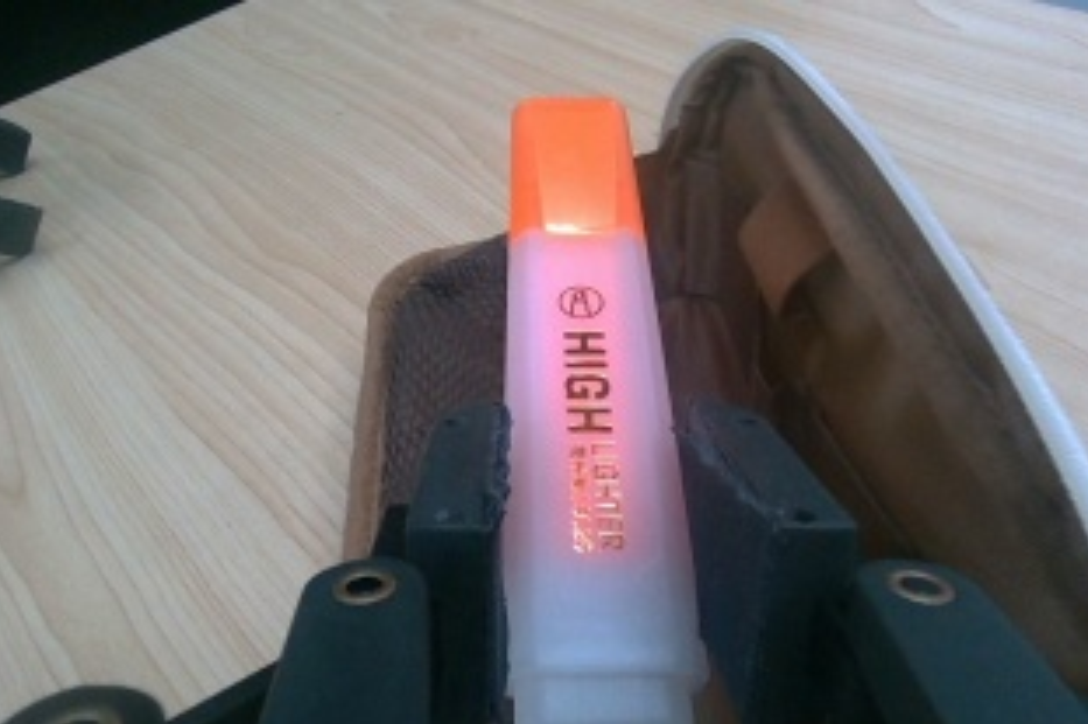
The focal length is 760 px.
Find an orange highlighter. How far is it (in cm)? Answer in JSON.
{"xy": [606, 676], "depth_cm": 7.8}
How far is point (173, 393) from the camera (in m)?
0.273
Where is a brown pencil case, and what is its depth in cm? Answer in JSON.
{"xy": [834, 323], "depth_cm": 14.2}
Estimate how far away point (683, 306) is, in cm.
24.7
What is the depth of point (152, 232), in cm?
34.1
